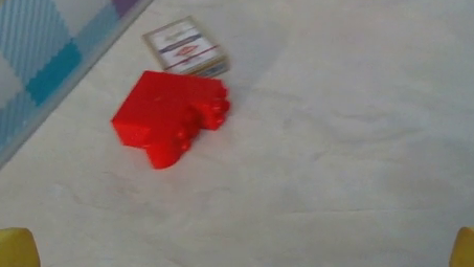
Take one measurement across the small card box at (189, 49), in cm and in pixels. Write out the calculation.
Real size ~ 5.7 cm
Edge pixels: (161, 67), (208, 38)
Size in the image = sqrt((208 - 161)**2 + (67 - 38)**2) = 55 px
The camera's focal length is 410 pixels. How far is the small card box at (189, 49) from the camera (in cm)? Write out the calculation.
Distance = focal length * real size / size in the image = 410 * 5.7 / 55 = 42.5 cm
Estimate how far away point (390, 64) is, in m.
0.382
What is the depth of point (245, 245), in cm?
27.7
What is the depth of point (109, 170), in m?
0.336
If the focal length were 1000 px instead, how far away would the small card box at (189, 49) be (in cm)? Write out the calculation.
Distance = focal length * real size / size in the image = 1000 * 5.7 / 55 = 103.6 cm
